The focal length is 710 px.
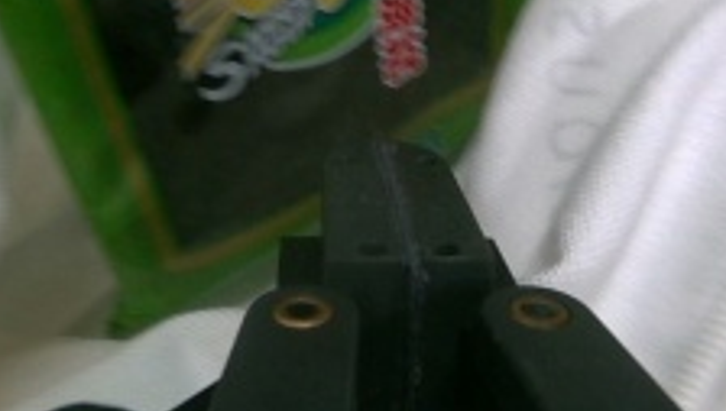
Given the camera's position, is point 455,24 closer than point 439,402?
No

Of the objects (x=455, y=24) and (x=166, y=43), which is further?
(x=455, y=24)

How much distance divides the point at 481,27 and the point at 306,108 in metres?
0.045

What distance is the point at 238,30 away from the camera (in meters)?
0.113

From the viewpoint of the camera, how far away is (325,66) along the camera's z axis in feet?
0.425

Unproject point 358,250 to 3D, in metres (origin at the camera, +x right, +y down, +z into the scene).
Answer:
(-0.001, 0.005, 0.080)

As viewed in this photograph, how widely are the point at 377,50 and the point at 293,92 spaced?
20mm

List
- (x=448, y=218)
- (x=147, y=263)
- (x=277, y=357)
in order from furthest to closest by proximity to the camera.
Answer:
(x=147, y=263)
(x=448, y=218)
(x=277, y=357)

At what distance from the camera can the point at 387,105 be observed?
0.146m

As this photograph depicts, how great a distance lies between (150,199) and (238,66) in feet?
0.091

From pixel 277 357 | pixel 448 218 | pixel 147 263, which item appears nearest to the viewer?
pixel 277 357

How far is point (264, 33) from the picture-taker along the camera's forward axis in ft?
0.382

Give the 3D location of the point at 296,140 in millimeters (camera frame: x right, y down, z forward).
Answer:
(-13, -13, 135)

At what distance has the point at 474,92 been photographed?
6.37 inches

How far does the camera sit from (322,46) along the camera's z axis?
0.126m

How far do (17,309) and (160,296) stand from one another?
0.035m

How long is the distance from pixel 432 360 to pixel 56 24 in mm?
65

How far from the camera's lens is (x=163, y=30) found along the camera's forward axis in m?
0.104

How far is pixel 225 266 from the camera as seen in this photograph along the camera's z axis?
142mm

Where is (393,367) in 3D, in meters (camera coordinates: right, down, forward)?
(0.003, 0.018, 0.080)

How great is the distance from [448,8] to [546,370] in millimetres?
93

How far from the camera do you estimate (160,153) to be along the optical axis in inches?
4.58
